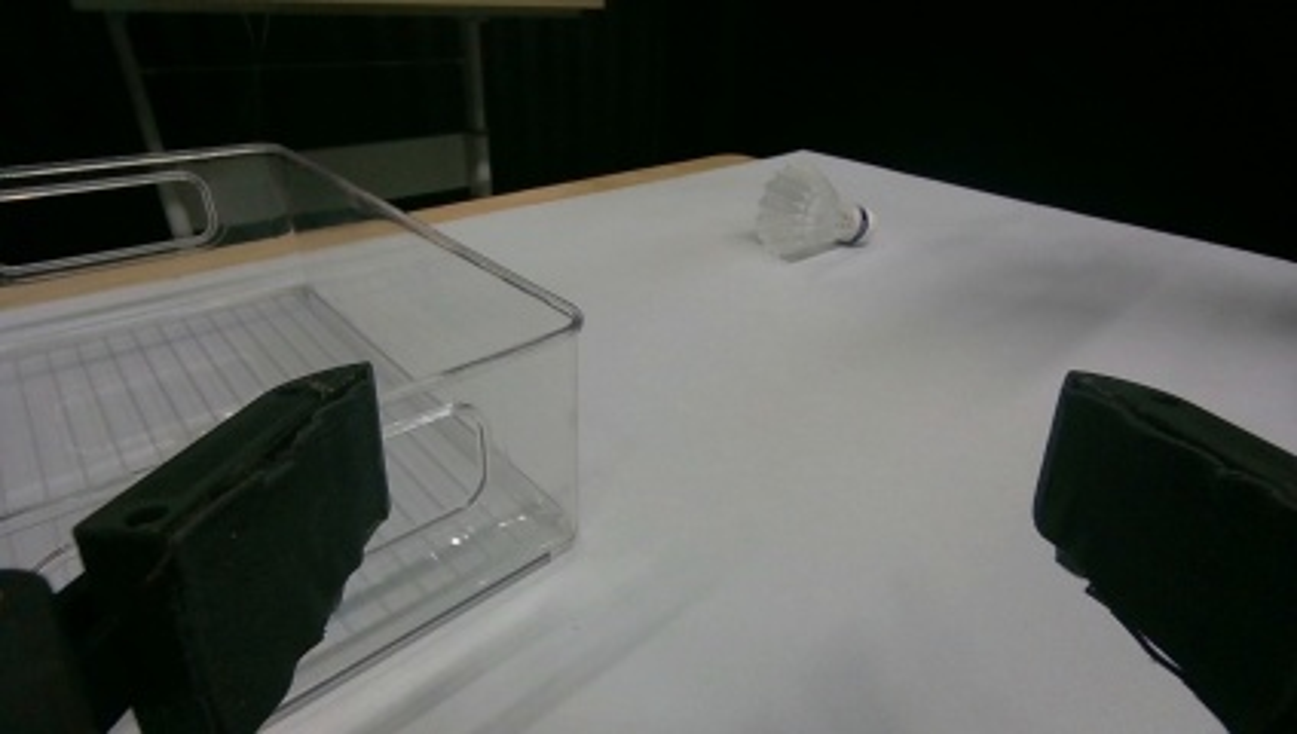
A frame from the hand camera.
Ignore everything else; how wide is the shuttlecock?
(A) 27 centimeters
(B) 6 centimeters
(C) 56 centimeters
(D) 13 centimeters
(B) 6 centimeters
